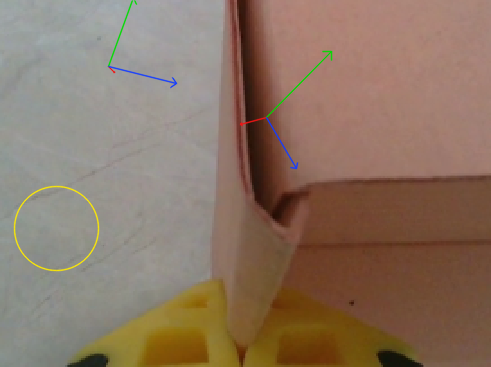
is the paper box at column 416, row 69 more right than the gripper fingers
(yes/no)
yes
